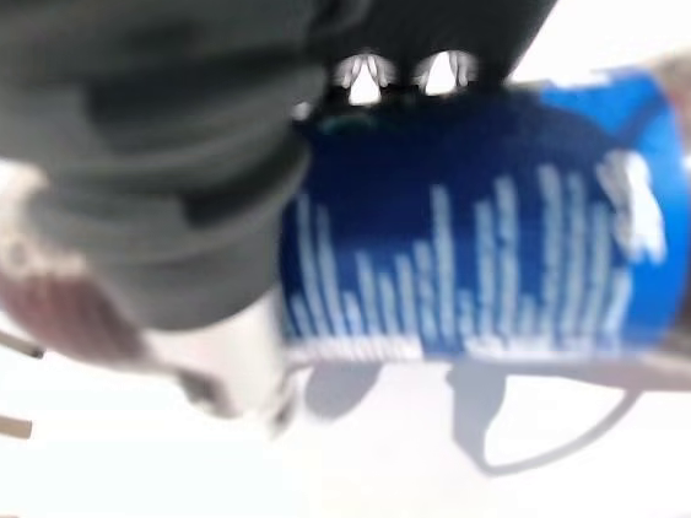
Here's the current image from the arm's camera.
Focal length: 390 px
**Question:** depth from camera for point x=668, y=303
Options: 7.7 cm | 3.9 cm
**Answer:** 7.7 cm

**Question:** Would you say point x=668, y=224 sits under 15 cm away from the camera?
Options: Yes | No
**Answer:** Yes

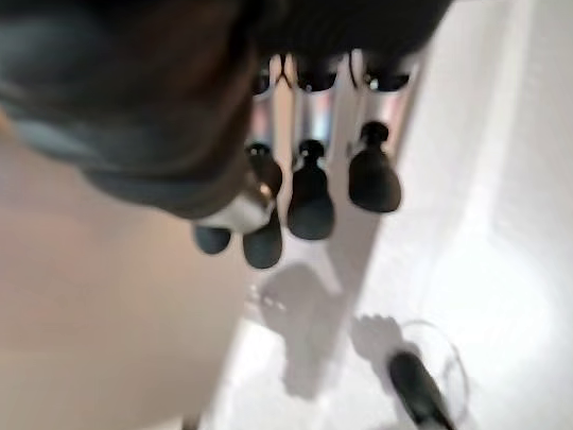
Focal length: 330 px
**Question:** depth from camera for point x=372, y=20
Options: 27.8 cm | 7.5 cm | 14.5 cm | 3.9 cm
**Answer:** 7.5 cm

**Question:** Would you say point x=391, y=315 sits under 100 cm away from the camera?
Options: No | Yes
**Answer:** Yes

